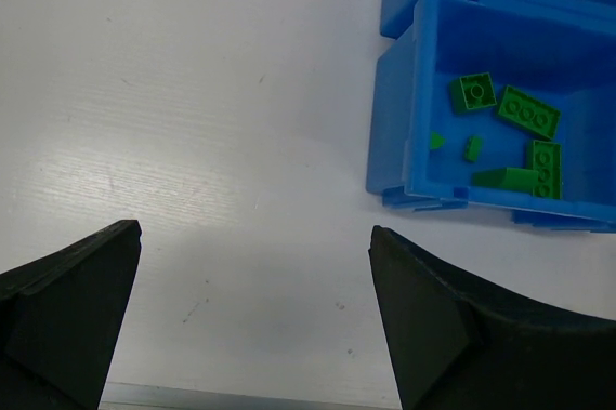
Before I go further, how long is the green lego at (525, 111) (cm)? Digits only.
6.2
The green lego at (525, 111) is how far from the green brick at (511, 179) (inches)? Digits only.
3.8
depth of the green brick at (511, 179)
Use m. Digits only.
0.359
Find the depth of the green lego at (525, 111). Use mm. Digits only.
412
